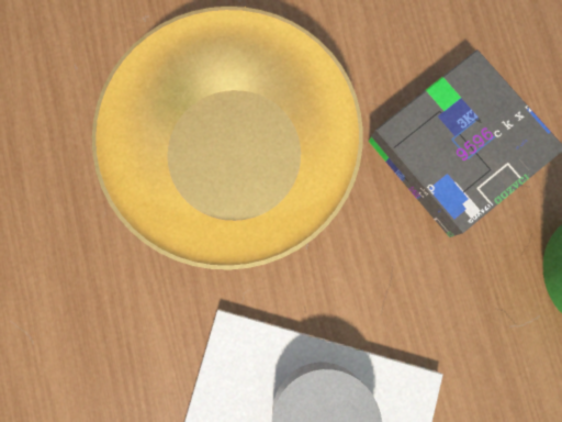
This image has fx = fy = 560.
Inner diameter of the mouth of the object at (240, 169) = 0.12 m
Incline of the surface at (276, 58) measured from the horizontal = 53°
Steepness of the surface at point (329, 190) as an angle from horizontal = 58°
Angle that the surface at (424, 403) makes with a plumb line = 90°
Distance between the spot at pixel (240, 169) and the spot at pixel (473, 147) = 0.12 m
